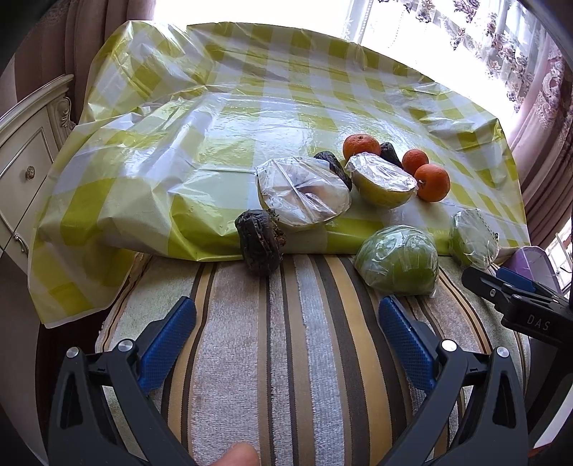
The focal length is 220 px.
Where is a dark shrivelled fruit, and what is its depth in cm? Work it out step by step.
Position in the image: (261, 238)
Endpoints: (254, 209), (270, 274)
Size in pixels = sqrt((270 - 254)^2 + (274 - 209)^2) = 67 px
True size ≈ 3.7 cm
Distance from the camera = focal length * true size / size in pixels = 220 * 3.7 / 67 = 12.1 cm
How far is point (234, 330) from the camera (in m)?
0.106
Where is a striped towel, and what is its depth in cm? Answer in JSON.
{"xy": [287, 364], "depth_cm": 9.4}
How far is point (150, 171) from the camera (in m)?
0.138
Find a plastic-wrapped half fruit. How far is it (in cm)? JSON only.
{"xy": [383, 185], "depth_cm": 16.2}
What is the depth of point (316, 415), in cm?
7.4
